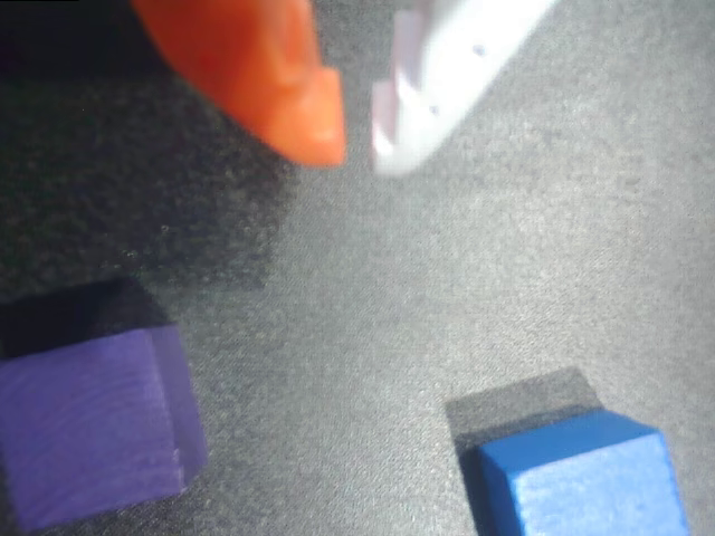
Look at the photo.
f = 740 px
How far does the camera sit from the surface at 696,370? Use centimetres.
Maybe 16.0 cm.

Am I right that the surface at 74,364 is closer to the camera than the surface at 182,227, or not? Return a boolean.
True

Along the viewing direction, how far away is the surface at 502,183? Use centimetres.
Maybe 15.7 cm.

How far away does the surface at 563,396 sit from the point where this was shot? Use centimetres.
Estimated at 15.7 cm.

At what distance from the camera does the surface at 493,162 appear? Use centimetres.
That's 15.7 cm.

The surface at 390,327 — depth? Use centimetres.
It's about 15.3 cm away.

what's the real distance the surface at 182,227 to the surface at 563,396
Use centimetres.
About 8.8 cm, straight-line.

